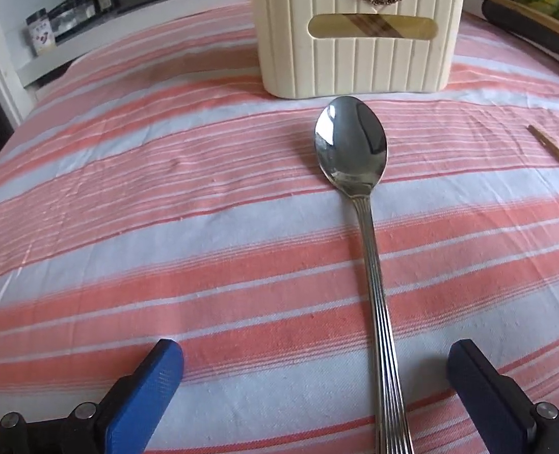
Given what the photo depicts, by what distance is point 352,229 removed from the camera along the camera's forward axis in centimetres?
13.9

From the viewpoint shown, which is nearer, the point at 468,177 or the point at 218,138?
the point at 468,177

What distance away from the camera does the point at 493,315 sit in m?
0.102

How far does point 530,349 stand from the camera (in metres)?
0.089

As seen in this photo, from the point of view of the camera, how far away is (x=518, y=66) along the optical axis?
0.280 metres

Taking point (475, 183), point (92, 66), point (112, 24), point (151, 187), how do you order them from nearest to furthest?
point (475, 183) < point (151, 187) < point (92, 66) < point (112, 24)

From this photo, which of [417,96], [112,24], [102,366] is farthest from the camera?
[112,24]

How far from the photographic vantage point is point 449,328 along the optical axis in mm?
103

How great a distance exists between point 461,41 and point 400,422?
17.57 inches

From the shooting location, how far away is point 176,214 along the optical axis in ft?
0.515

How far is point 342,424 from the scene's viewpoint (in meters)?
0.087

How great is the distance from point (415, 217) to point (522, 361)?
0.083m

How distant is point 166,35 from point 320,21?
38.3 cm

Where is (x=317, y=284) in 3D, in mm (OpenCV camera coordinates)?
(15, 23, 123)

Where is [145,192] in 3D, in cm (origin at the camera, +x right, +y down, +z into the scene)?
(-7.8, -2.1, 17.2)

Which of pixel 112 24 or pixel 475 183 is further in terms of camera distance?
pixel 112 24

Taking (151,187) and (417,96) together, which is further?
(417,96)

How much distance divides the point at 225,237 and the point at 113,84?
297 mm

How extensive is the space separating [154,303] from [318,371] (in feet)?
0.243

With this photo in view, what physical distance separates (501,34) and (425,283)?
0.605m

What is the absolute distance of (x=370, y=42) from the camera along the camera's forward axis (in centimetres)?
18.9

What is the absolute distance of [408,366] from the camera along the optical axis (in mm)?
97

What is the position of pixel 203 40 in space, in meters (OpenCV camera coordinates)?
(-0.107, -0.250, 0.362)
